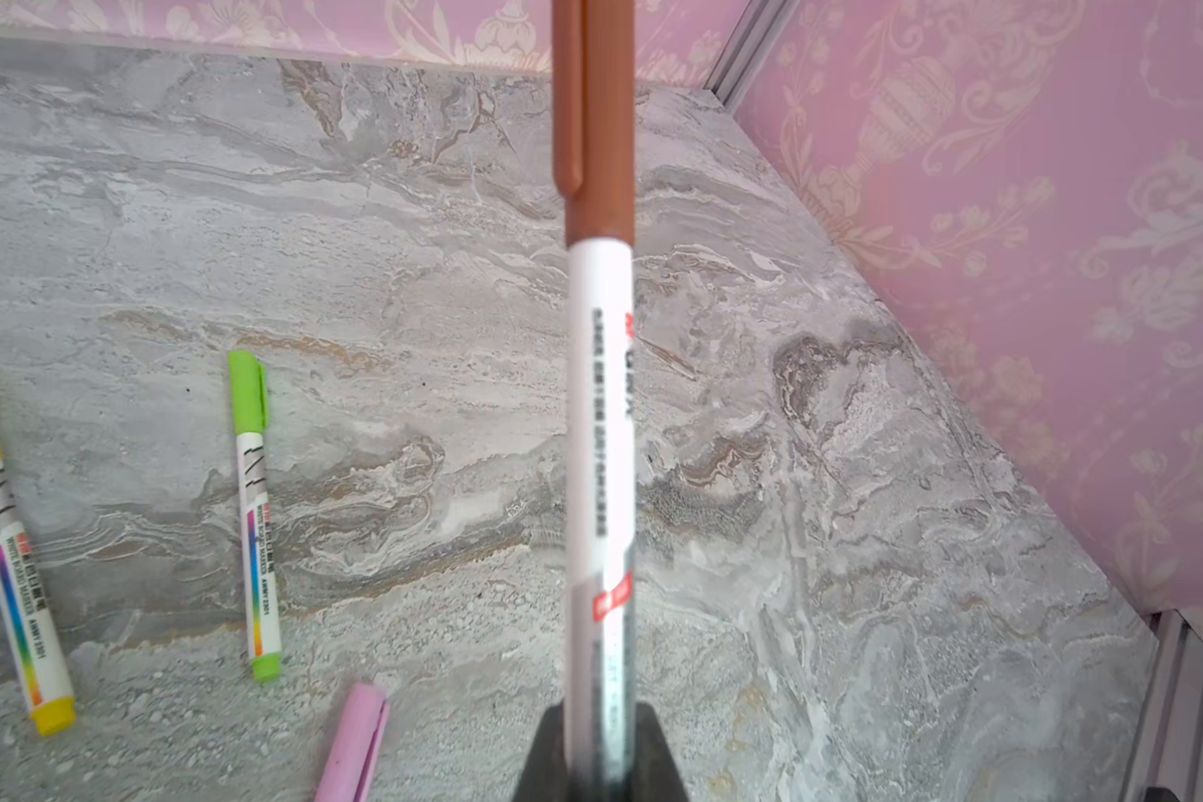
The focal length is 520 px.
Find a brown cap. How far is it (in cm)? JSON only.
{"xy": [606, 122], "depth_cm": 7.6}
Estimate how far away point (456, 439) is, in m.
0.285
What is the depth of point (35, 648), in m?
0.175
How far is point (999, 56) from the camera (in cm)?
48.6
